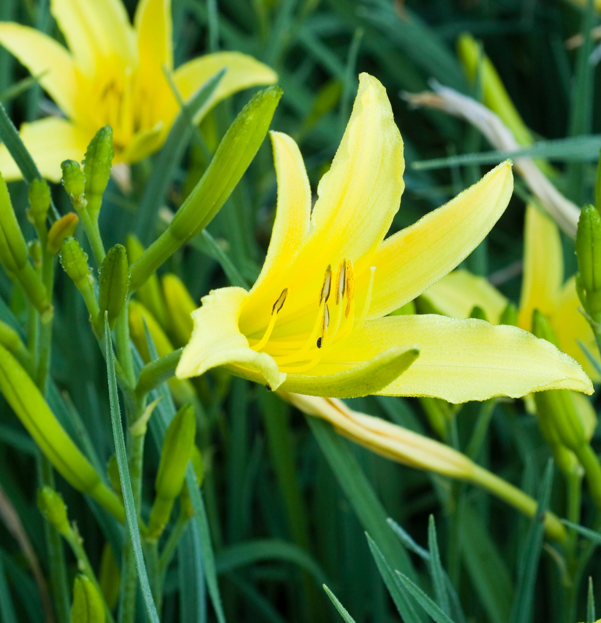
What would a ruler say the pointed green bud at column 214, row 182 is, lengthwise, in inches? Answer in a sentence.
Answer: It's 2.3 inches long.
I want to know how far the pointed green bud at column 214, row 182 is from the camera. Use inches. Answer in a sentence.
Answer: I'd say 9.9 inches.
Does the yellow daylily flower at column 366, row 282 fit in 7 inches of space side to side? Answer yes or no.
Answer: Yes
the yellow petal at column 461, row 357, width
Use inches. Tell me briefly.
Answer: Around 0.8 inches across.
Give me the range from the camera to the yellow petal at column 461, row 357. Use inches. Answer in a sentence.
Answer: Its depth is about 9.9 inches.
